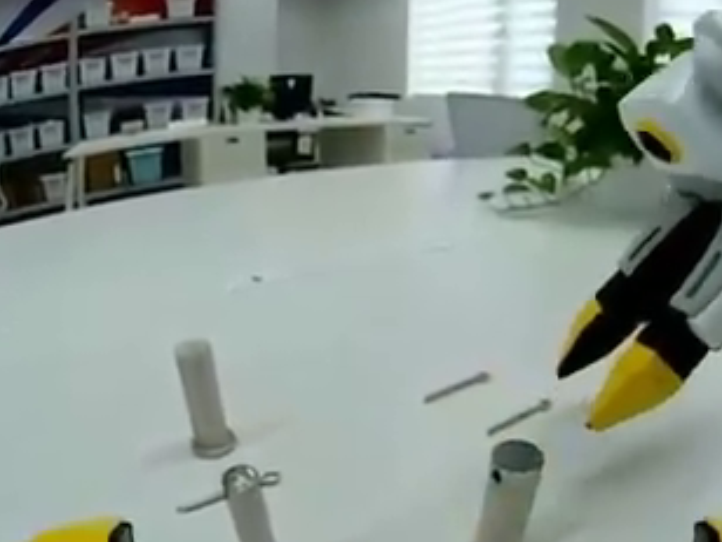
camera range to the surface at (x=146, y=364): 35 centimetres.
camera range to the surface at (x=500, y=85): 337 centimetres.
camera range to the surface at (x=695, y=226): 21 centimetres.
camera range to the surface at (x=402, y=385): 32 centimetres.
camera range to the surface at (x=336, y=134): 385 centimetres.
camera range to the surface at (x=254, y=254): 58 centimetres.
